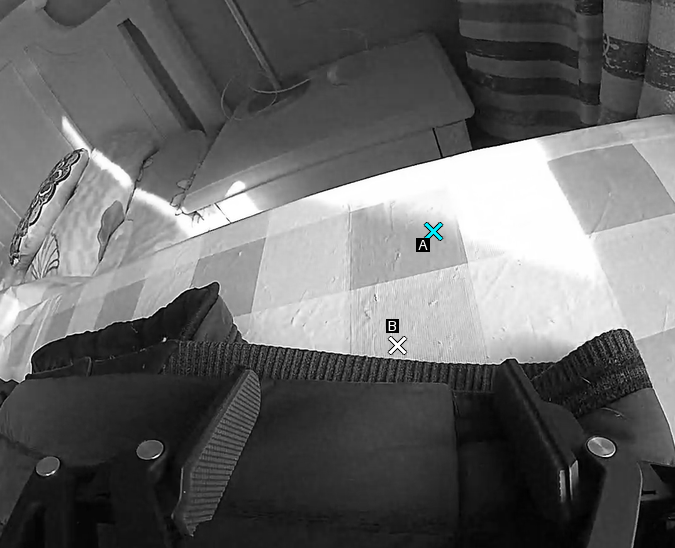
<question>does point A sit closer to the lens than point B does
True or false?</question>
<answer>False</answer>
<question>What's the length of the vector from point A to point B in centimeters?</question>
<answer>6.3 cm</answer>
